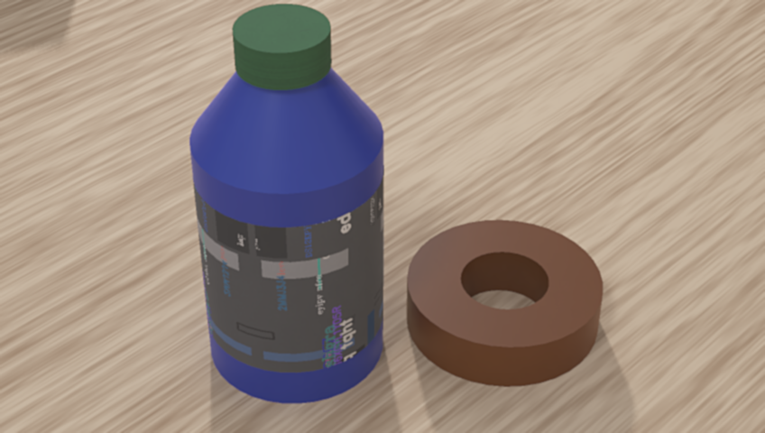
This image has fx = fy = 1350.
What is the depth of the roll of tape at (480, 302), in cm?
48.0
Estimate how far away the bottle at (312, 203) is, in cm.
43.3
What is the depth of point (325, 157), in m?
0.411
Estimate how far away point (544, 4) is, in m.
0.688
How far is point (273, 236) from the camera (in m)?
0.419
